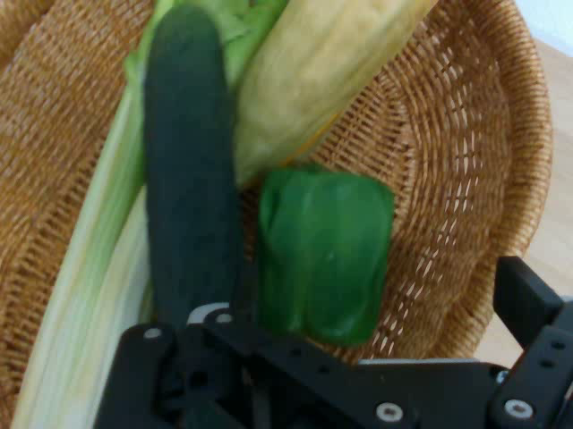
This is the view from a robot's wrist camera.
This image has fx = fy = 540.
Relative to the camera, the long dark green cucumber near [191, 179] sits at a depth of 7.4 inches.
The pepper near [328, 259] is at a depth of 9.2 inches.
From the viewpoint of this photo, the surface at [340, 263] is 9.2 inches away.
The long dark green cucumber near [191, 179] and the pepper near [328, 259] sit about 3.0 inches from each other.
The distance separating the surface at [545, 263] and the surface at [279, 266] is roughly 7.2 inches.
Between the surface at [340, 263] and the surface at [377, 186], the distance is 1.6 inches.
